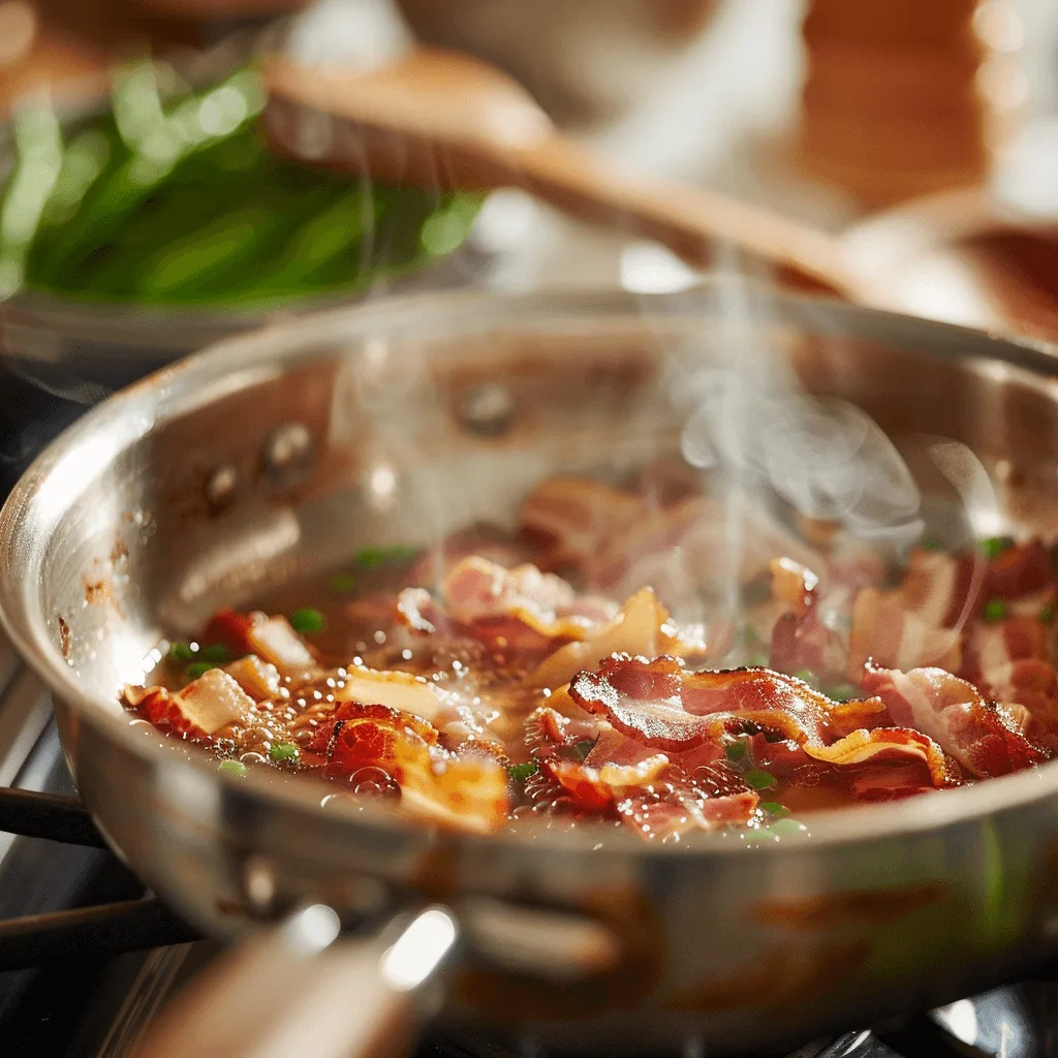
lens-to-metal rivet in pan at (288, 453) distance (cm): 51.9
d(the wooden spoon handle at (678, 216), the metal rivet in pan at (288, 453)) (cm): 14.2
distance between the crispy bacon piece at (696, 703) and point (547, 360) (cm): 14.1
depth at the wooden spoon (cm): 62.0
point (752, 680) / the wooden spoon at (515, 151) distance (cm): 25.6
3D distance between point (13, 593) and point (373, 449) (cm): 17.1
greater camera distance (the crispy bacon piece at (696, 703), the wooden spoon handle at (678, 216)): wooden spoon handle
